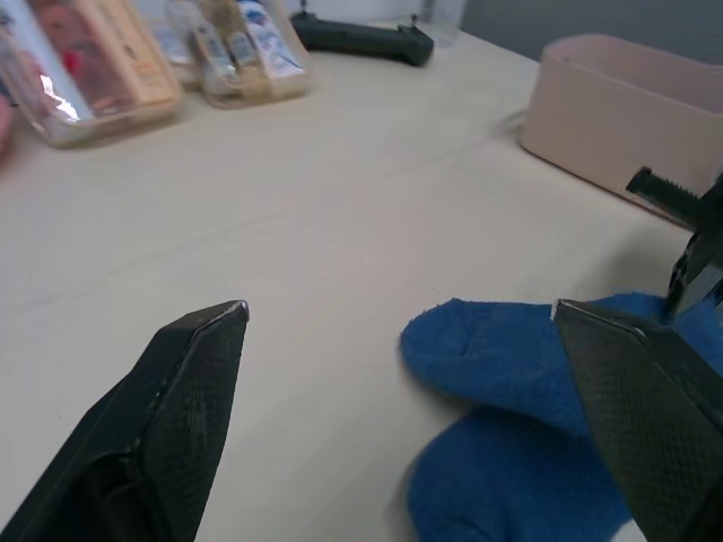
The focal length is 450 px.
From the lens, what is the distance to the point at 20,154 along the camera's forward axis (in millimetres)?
365

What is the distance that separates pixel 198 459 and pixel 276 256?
0.796ft

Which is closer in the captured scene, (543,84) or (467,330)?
(467,330)

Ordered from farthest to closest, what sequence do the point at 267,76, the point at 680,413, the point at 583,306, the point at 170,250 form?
1. the point at 267,76
2. the point at 170,250
3. the point at 583,306
4. the point at 680,413

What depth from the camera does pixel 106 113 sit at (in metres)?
0.375

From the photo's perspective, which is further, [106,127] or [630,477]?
[106,127]

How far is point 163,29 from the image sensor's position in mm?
462

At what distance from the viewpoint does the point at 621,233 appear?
1.261 ft

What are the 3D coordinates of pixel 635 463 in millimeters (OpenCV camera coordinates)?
(45, 32, 72)

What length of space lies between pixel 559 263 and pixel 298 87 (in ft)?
1.115

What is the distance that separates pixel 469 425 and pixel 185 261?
0.203m

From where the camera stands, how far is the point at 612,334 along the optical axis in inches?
3.06

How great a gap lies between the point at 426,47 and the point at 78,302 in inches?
22.10

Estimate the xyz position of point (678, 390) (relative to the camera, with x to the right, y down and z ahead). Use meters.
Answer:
(0.045, 0.017, 0.062)

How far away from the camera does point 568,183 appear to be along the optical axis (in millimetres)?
441

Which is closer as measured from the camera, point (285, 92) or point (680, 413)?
point (680, 413)

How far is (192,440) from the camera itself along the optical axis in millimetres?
68

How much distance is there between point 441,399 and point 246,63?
1.318 feet

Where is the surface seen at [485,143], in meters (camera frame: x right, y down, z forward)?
(0.136, -0.135, 0.482)

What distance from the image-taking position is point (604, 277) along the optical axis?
0.334 meters

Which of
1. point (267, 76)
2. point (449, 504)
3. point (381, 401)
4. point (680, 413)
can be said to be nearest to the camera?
point (680, 413)

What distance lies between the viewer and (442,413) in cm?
22.9

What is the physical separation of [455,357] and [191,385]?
0.195 meters
